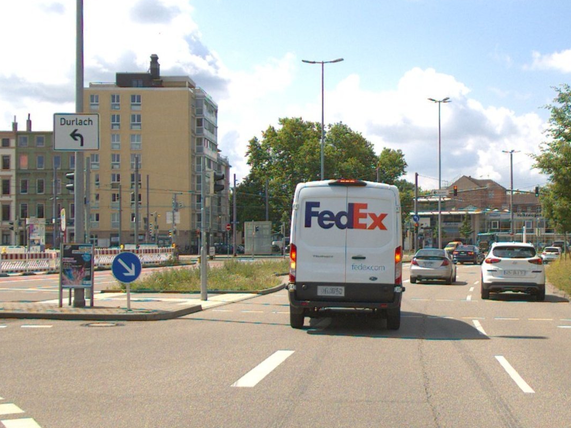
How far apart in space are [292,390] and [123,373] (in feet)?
7.34

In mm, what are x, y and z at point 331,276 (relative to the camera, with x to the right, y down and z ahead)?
(771, 988, 14250)

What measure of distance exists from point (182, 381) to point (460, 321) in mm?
8912

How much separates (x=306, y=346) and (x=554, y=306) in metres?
11.0

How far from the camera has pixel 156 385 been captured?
9245 millimetres

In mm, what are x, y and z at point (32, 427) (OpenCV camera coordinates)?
(-2037, 1656, 7206)

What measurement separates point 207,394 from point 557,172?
22.5 meters

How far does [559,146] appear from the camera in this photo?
2906cm

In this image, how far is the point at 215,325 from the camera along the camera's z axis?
627 inches

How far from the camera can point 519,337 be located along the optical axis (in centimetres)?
1424

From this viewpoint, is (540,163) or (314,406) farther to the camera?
(540,163)

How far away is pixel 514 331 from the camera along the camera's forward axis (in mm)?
15183

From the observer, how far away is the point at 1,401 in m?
8.39

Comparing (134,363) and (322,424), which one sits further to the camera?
(134,363)

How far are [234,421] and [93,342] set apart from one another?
20.2ft

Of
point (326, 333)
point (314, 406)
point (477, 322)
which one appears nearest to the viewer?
point (314, 406)

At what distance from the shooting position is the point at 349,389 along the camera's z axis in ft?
29.5

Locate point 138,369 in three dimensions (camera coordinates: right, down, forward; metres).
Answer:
(-1.75, 1.78, 10.51)

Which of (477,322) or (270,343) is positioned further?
(477,322)

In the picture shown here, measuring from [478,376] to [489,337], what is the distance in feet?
14.9

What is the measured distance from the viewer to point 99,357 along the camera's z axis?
11.5 metres

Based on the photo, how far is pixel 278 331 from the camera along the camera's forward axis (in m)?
15.0

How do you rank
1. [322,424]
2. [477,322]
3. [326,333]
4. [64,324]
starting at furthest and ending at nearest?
1. [477,322]
2. [64,324]
3. [326,333]
4. [322,424]
